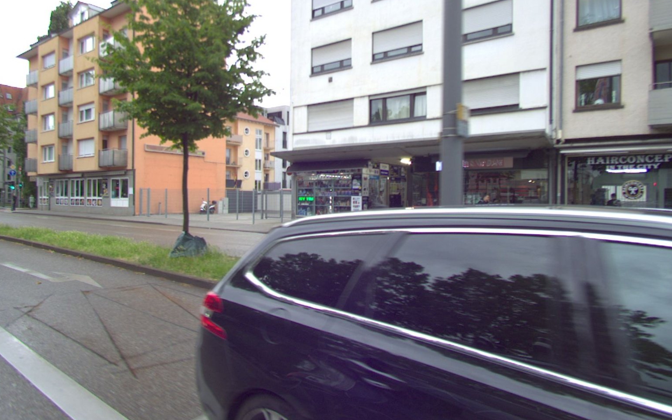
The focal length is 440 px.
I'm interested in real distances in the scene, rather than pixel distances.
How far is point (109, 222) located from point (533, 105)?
26.6m

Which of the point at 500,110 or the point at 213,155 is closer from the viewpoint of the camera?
the point at 500,110

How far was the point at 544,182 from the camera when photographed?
21.9 m

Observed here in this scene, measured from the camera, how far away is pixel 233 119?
389 inches

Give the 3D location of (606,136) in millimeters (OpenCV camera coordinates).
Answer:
(9475, -2540, 15815)

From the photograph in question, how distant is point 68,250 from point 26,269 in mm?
2274

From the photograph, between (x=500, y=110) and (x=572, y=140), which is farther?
(x=500, y=110)

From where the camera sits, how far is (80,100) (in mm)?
36101

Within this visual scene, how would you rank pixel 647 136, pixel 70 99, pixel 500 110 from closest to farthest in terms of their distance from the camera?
1. pixel 647 136
2. pixel 500 110
3. pixel 70 99

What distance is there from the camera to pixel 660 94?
1386 centimetres

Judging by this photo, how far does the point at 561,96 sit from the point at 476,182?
24.9 feet

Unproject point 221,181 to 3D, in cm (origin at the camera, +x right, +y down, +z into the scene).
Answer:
(-1083, -266, 4066)

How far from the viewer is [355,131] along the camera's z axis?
70.2ft

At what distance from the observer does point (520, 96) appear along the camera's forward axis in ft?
56.4

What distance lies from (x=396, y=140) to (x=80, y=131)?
29722 mm

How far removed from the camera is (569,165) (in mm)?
16578

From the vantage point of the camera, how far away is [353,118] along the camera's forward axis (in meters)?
21.5

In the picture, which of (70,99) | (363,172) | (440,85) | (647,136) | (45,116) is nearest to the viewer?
(440,85)

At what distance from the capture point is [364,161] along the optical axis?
68.0 feet

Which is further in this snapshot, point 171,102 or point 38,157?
point 38,157

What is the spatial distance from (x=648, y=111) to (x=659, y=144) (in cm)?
121

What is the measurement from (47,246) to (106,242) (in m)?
1.77

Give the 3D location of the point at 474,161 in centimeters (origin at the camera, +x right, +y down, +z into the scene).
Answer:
(568, -196, 1829)
